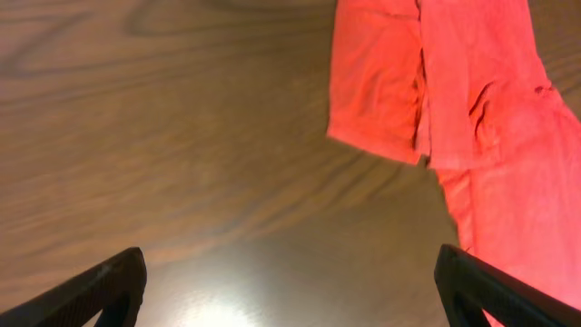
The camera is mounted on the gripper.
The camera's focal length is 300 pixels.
1. you're the gripper. is the red cloth @ 445,94 less than 24in from your fingertips? (Y/N)
Y
